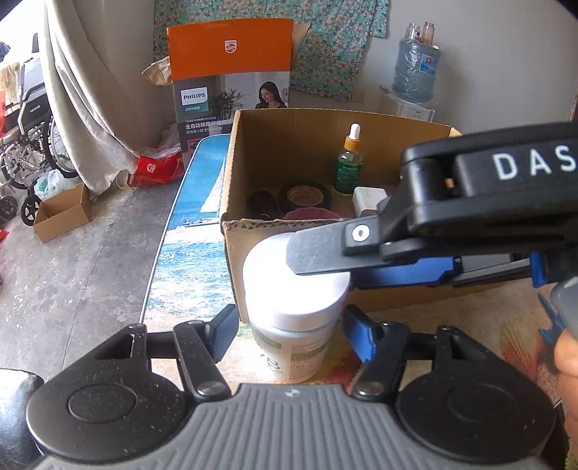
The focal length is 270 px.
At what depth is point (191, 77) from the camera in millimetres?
792

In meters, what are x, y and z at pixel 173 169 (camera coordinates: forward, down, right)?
(1.151, -0.351, -0.570)

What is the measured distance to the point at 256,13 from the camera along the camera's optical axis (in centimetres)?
111.5

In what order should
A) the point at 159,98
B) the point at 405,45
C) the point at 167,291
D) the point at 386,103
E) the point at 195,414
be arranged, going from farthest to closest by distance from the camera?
1. the point at 386,103
2. the point at 159,98
3. the point at 405,45
4. the point at 167,291
5. the point at 195,414

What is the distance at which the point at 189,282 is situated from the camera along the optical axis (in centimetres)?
25.9

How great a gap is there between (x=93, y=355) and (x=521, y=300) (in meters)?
0.407

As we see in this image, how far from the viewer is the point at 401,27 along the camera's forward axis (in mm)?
1159

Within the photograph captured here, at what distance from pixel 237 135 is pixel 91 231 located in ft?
3.591

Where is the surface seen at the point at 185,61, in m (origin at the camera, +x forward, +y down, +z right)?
(0.739, -0.645, -0.389)

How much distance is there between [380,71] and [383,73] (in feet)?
0.089

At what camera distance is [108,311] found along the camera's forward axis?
703 millimetres

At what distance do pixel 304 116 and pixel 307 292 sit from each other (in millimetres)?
271

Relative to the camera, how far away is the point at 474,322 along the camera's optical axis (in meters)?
0.233

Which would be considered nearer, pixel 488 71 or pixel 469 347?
pixel 469 347

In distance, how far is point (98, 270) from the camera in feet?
2.652

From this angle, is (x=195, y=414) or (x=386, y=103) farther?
(x=386, y=103)

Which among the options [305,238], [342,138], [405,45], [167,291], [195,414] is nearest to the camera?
[195,414]

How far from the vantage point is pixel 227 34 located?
704 millimetres

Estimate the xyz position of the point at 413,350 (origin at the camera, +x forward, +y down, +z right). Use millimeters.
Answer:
(86, 39, 43)

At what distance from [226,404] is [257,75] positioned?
1040mm

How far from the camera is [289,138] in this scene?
335 millimetres

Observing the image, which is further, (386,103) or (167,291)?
(386,103)

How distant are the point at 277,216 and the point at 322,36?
1500mm
